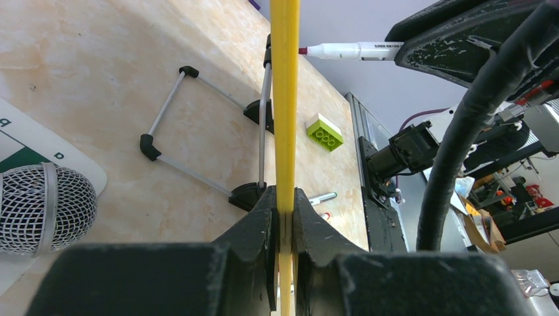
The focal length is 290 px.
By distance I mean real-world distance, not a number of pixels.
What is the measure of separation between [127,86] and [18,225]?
0.180 meters

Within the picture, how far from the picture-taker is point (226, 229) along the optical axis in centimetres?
27.2

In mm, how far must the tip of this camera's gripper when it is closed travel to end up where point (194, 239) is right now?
130

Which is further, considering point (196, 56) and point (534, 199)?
point (534, 199)

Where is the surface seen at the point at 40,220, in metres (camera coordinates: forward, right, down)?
(0.137, -0.118, 0.031)

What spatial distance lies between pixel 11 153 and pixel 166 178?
0.104 meters

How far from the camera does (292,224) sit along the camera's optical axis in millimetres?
111

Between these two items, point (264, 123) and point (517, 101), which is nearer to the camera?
point (517, 101)

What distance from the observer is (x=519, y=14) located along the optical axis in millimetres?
147

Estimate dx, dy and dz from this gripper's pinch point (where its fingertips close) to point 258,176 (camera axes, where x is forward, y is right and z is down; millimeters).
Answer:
(198, -32, 3)

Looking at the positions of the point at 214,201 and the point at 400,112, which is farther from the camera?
the point at 400,112

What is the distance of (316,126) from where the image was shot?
498 mm

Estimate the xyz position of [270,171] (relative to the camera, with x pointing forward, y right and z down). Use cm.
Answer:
(36.9, -1.8, 1.7)

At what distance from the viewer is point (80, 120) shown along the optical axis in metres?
0.225

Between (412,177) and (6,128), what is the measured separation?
2.831 feet

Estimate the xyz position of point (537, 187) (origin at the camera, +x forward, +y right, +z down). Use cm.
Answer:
(347.5, 312.8, 36.2)

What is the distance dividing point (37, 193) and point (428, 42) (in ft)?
0.709

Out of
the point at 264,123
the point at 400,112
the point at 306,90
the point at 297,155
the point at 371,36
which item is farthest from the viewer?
the point at 400,112

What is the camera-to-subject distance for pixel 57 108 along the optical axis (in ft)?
0.715

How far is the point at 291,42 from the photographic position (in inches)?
2.71

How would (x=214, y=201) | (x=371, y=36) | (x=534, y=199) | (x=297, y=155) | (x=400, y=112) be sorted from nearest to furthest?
(x=214, y=201)
(x=297, y=155)
(x=371, y=36)
(x=400, y=112)
(x=534, y=199)

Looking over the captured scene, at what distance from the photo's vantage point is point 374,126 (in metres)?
0.847

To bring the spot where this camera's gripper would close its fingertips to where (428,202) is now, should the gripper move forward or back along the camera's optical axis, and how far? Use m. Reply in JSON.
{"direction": "back", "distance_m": 0.051}

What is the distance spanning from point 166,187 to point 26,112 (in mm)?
110

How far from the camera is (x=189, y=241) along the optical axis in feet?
0.782

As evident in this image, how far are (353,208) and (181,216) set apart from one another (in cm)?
31.2

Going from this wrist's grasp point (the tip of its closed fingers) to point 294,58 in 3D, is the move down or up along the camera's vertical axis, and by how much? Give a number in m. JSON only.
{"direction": "up", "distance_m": 0.045}
